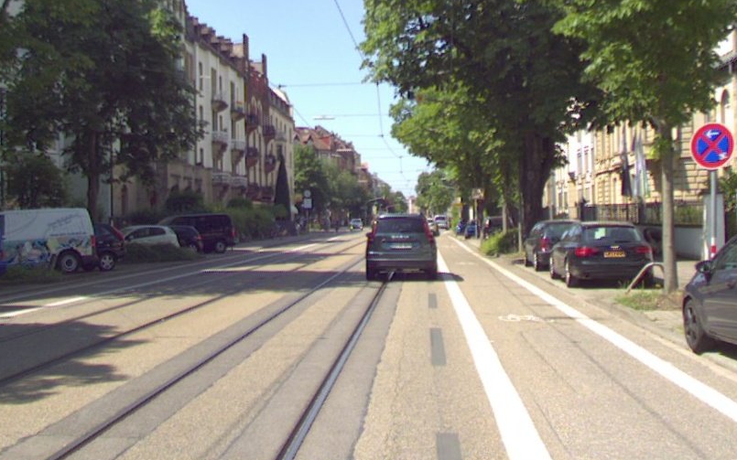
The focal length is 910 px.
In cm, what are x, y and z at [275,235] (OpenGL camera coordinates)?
(-781, -46, -7493)

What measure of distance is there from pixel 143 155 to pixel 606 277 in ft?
77.0

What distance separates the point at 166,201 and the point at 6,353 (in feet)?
156

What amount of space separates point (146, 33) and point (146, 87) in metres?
2.62

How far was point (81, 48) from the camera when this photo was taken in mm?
30617

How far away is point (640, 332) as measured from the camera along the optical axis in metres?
13.2

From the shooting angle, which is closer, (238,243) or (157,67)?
(157,67)

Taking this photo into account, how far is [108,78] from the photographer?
35480 mm

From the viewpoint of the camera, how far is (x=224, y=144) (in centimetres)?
7789

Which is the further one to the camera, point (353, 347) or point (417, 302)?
point (417, 302)

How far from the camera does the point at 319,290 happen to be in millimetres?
21251

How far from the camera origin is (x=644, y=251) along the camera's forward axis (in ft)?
64.9

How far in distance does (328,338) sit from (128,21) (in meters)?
24.1

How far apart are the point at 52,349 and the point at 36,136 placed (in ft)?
72.5

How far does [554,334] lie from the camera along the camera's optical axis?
12504 mm

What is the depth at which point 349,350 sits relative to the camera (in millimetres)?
10859

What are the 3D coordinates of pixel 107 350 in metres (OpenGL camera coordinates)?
(-3.10, -1.39, -10.65)

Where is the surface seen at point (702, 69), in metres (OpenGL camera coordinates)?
(5.49, 2.58, -15.59)

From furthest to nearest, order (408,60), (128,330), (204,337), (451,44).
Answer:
(408,60) → (451,44) → (128,330) → (204,337)

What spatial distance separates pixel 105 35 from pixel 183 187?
92.6 feet

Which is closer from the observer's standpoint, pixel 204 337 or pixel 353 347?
pixel 353 347

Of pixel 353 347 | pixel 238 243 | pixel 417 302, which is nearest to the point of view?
pixel 353 347

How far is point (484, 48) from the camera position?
3263 centimetres
